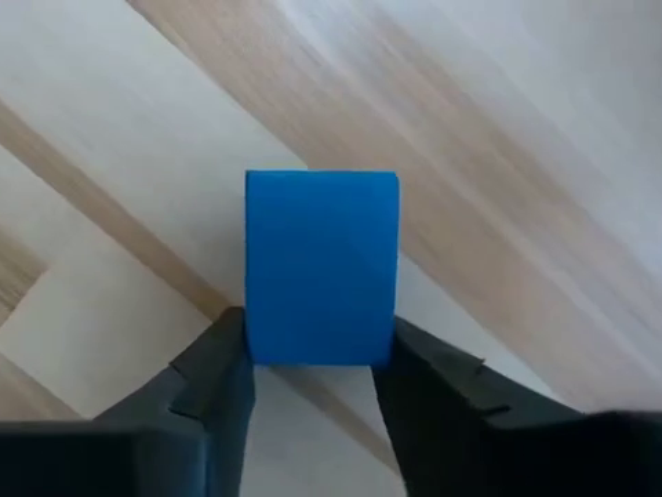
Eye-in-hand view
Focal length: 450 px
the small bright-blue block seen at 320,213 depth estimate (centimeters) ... 8.1
